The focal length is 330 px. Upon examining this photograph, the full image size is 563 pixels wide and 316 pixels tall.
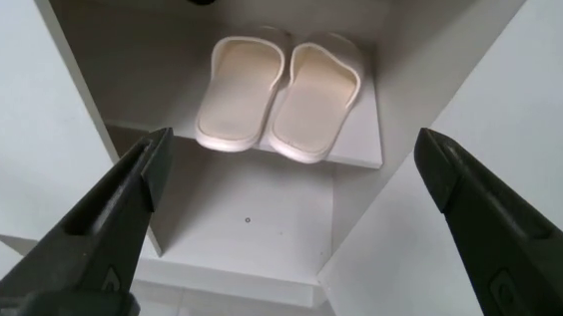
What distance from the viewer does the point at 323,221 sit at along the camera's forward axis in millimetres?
571

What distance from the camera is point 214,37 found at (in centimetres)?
45.6

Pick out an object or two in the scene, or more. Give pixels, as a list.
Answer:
- cream slippers [281, 95]

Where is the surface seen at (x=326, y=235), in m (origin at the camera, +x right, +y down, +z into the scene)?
(0.077, 0.133, 0.559)

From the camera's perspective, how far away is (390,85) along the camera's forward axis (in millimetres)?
392

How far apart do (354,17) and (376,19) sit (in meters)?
0.031

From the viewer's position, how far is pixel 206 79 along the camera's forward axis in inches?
15.81

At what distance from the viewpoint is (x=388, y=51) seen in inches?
16.74

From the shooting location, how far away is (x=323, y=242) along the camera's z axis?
555 millimetres

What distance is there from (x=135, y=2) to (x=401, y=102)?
0.400 metres

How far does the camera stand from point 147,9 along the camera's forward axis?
18.66 inches

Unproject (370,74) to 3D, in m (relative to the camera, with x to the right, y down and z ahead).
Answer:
(0.121, -0.114, 0.446)

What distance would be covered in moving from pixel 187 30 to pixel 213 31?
0.037m

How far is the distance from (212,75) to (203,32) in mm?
114

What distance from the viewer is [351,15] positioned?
465 mm
